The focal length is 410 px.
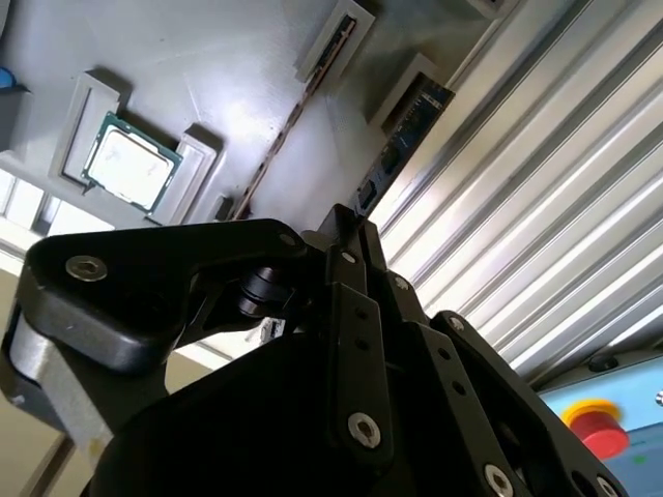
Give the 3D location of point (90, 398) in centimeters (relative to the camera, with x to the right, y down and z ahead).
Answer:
(-3.7, 2.3, 6.2)

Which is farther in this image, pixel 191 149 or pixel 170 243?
pixel 191 149

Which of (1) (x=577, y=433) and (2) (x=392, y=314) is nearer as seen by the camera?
(2) (x=392, y=314)

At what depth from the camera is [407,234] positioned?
230 mm

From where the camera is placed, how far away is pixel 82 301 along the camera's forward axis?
65 mm

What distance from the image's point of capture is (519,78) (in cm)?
18.9

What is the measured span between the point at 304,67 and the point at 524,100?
10.6 cm

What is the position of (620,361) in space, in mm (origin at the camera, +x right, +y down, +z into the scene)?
(185, 73, 259)

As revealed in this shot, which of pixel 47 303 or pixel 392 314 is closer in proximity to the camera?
pixel 47 303

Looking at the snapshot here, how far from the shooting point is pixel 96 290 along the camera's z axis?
69 millimetres

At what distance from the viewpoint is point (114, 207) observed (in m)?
0.213

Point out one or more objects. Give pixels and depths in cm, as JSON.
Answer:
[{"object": "ram", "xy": [399, 145], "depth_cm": 14.2}]

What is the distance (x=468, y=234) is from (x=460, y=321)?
12.5cm

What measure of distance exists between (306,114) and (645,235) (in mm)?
201

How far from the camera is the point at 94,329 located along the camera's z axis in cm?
6.5

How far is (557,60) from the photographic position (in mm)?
186

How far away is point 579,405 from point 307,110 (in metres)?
0.239

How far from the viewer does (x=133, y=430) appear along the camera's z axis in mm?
57
